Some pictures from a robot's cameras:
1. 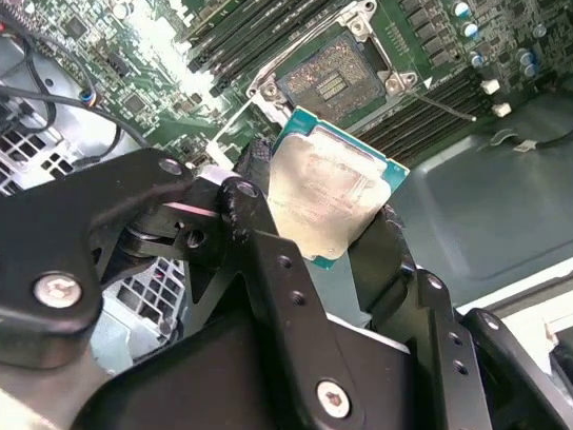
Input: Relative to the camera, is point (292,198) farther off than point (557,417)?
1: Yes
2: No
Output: 1: Yes
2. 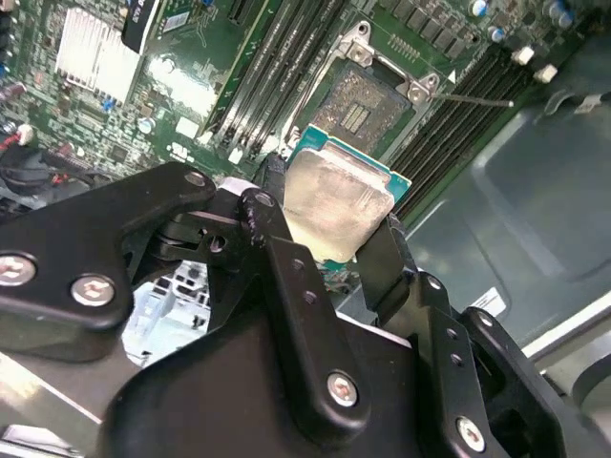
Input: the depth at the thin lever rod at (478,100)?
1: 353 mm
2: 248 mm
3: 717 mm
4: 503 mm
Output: 2: 248 mm
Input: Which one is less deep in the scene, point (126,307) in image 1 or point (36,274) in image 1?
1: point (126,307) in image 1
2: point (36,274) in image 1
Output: 2: point (36,274) in image 1
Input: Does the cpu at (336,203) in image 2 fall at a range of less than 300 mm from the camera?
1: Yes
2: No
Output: 1: Yes
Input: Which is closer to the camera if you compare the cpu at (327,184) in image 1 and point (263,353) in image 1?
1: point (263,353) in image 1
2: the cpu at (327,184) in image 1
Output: 1: point (263,353) in image 1
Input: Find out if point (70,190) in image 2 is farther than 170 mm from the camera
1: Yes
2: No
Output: 1: Yes
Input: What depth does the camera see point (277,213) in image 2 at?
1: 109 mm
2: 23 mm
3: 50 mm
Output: 1: 109 mm
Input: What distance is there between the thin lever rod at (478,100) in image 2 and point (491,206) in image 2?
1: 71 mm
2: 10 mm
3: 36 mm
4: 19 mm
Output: 1: 71 mm
